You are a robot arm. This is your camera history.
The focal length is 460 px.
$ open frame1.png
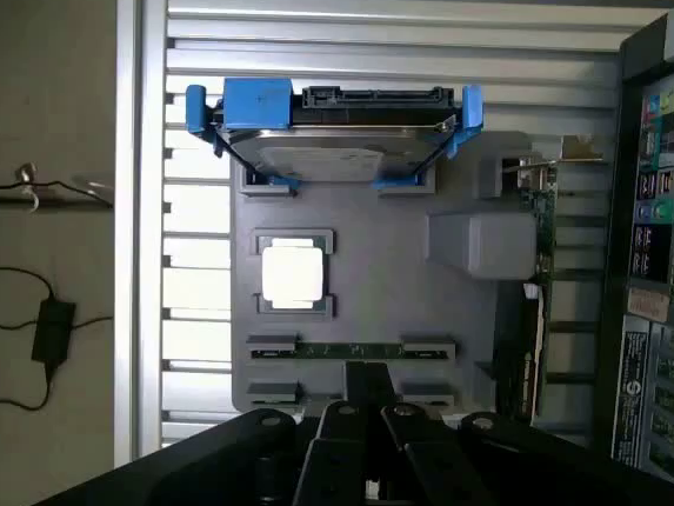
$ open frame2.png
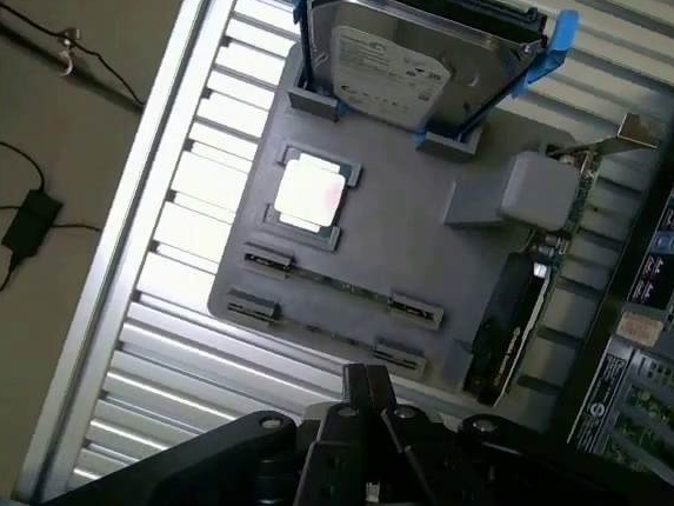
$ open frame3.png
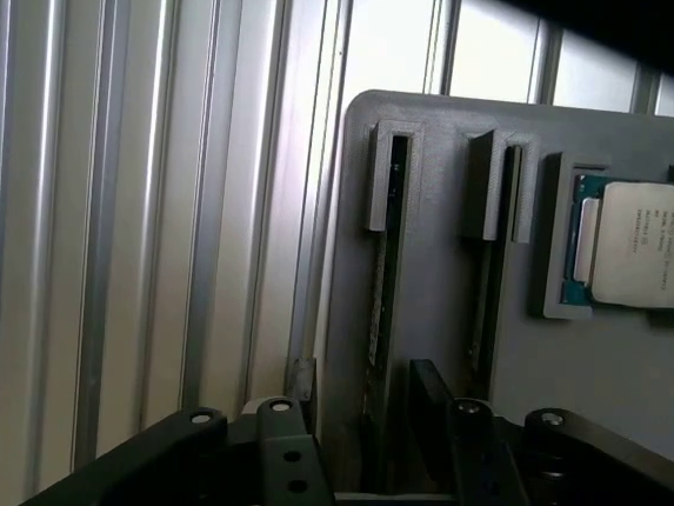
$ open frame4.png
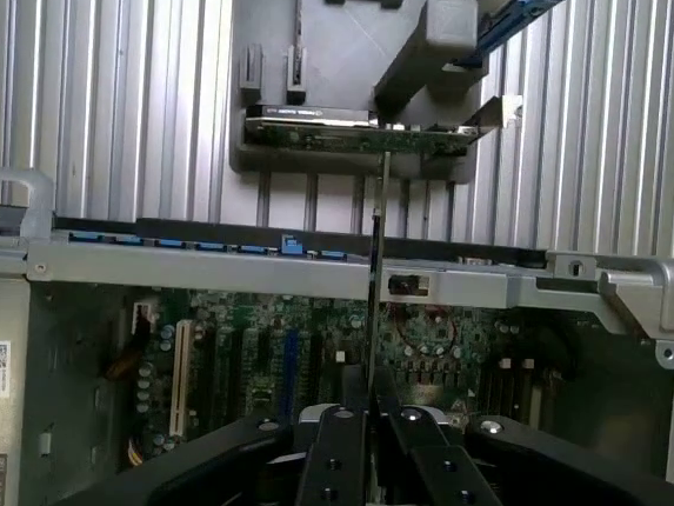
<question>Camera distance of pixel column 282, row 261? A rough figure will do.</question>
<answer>The camera is 8 inches from pixel column 282, row 261.</answer>
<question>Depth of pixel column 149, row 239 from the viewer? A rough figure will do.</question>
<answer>About 14 inches.</answer>
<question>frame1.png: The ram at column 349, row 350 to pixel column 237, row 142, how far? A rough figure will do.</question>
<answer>8 inches</answer>
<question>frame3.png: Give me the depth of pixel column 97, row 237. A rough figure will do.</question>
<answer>Approximately 7 inches.</answer>
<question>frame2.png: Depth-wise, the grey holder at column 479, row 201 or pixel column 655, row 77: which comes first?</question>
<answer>That would be the grey holder at column 479, row 201.</answer>
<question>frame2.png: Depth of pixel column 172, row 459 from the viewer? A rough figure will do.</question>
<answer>Roughly 3 inches from the viewpoint.</answer>
